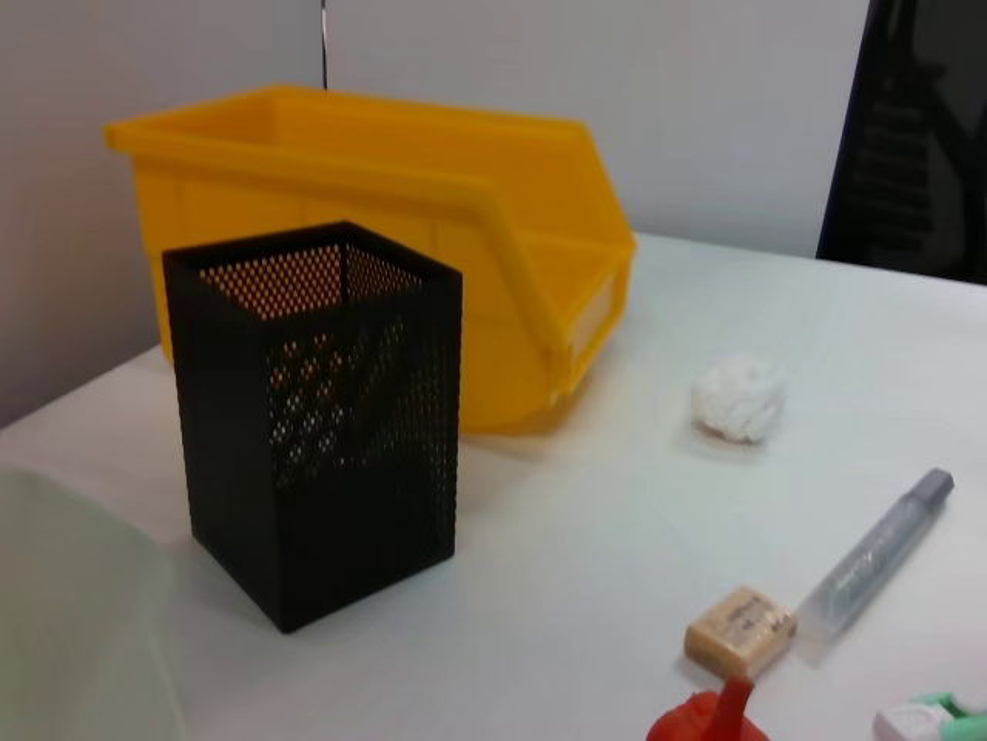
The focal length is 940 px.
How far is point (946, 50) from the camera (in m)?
1.44
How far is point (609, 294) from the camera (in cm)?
46.7
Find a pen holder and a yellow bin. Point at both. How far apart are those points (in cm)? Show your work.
Pen holder: at (316, 417), depth ≈ 28.1 cm
Yellow bin: at (386, 201), depth ≈ 37.9 cm
Gap in the image plane ≈ 8.3 cm
Depth gap = 37.9 - 28.1 = 9.8 cm
Distance = sqrt(gap in the image plane^2 + depth gap^2) = sqrt(8.3^2 + 9.8^2) = 12.8 cm
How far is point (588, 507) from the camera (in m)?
0.38
